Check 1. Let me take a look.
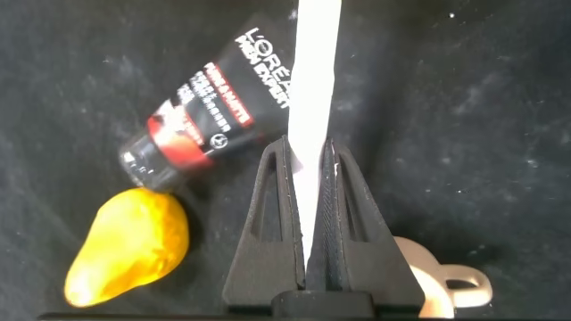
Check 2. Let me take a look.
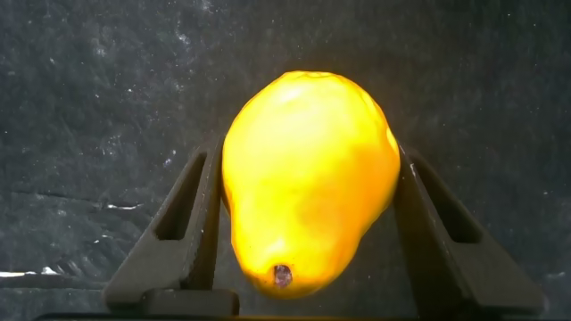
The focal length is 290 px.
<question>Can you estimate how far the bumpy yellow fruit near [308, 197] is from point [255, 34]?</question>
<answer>7.9 centimeters</answer>
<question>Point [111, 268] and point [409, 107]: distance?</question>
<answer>18.2 centimeters</answer>
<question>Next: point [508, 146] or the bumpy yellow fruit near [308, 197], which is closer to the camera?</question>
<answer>The bumpy yellow fruit near [308, 197]</answer>
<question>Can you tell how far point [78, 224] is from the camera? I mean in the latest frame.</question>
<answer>15.5 centimeters</answer>
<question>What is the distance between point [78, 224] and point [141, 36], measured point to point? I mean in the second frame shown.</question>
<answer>10.5 centimeters</answer>
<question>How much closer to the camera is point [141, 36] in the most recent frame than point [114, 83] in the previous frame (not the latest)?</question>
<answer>11.5 centimeters</answer>
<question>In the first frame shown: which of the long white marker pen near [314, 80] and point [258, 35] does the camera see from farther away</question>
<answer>Point [258, 35]</answer>
